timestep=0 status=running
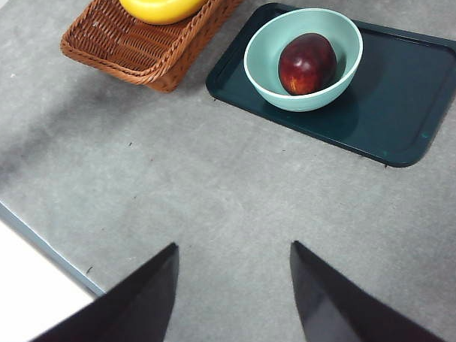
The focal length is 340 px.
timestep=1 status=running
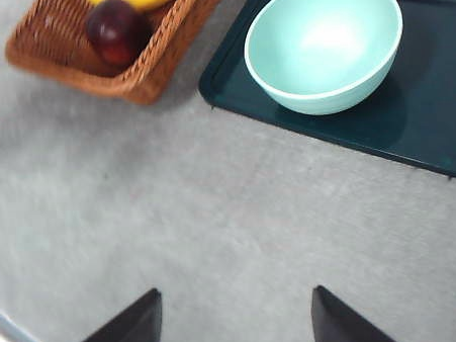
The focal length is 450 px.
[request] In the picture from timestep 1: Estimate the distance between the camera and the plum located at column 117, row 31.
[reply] 18in
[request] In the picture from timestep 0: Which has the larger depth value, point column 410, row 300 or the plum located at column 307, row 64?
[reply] the plum located at column 307, row 64
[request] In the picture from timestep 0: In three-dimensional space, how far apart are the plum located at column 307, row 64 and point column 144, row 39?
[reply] 11in
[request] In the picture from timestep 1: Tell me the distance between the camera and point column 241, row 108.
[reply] 17in
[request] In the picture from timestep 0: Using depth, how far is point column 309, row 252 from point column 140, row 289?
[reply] 2in
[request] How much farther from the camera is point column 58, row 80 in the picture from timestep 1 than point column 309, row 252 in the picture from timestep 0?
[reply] 13in
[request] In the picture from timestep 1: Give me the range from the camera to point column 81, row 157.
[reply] 19in
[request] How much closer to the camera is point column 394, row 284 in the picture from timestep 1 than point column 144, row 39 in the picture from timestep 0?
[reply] 8in
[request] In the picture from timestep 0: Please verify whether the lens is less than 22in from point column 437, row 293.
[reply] yes
